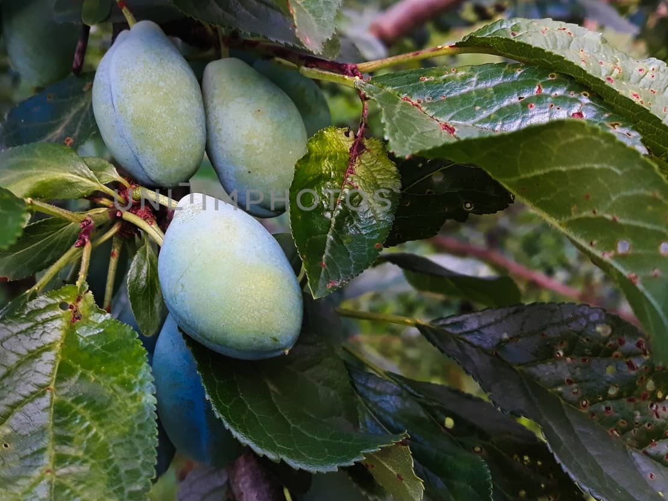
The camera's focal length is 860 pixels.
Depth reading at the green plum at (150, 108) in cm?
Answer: approx. 19.8 centimetres
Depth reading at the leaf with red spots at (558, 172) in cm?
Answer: approx. 16.1 centimetres
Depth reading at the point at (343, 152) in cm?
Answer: approx. 19.0 centimetres
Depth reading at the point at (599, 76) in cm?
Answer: approx. 17.9 centimetres
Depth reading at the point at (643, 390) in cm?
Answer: approx. 21.6 centimetres
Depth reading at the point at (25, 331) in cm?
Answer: approx. 18.4 centimetres
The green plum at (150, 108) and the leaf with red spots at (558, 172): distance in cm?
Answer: approx. 9.0 centimetres
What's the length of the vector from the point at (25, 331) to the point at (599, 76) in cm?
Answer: approx. 13.2 centimetres
